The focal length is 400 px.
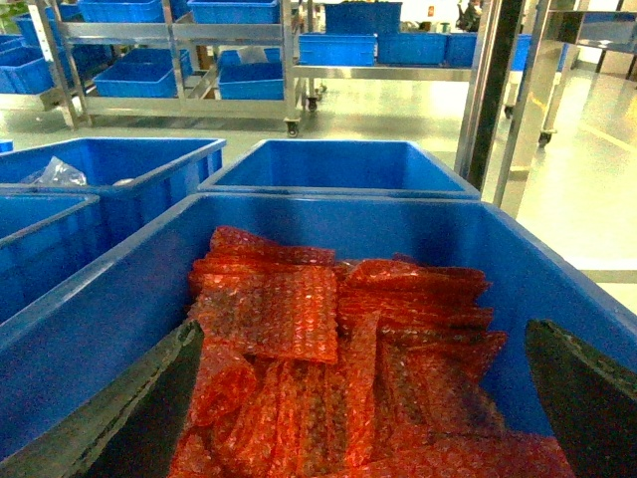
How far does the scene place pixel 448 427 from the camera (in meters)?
0.273

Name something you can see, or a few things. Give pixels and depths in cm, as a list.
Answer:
- steel post [488,90]: 67.5 cm

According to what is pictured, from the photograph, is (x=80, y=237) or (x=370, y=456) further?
(x=80, y=237)

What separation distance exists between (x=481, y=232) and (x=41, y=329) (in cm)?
40.2

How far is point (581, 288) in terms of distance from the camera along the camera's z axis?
0.265 metres

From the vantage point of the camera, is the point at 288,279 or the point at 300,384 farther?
the point at 288,279

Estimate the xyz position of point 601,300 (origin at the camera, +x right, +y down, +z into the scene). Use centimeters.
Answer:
(17.3, 3.3, 24.9)

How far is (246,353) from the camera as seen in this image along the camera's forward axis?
1.004ft

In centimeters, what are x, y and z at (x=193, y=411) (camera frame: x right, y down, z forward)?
(-8.3, 10.3, 25.0)

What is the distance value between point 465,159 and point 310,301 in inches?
20.45

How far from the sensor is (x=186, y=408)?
92 mm

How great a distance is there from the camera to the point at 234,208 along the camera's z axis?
0.469 m

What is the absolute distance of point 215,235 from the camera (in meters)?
0.431

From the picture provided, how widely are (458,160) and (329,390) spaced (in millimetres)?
610

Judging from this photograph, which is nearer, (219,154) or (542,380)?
(542,380)

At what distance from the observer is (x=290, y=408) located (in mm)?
267

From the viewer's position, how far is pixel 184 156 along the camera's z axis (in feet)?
2.304

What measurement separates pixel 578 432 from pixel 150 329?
12.48 inches
